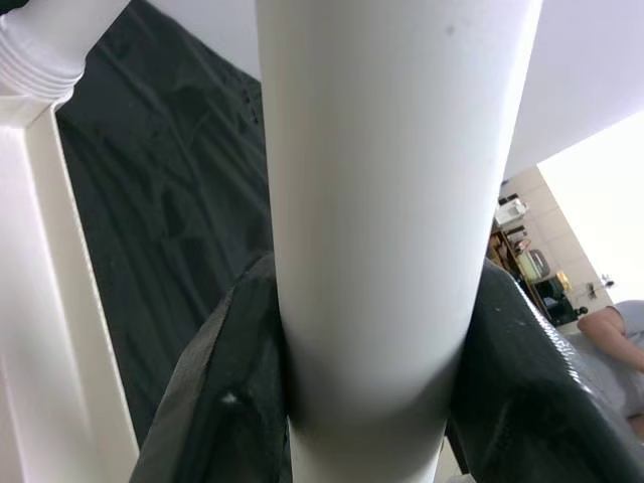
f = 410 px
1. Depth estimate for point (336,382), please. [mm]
about 63 millimeters
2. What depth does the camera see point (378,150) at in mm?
about 51 millimeters
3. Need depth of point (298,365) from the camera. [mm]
about 66 millimeters
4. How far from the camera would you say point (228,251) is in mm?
about 399 millimeters
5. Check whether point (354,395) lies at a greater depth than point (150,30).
no
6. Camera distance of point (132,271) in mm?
about 294 millimeters
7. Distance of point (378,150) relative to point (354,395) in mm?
about 37 millimeters
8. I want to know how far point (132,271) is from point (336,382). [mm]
about 271 millimeters
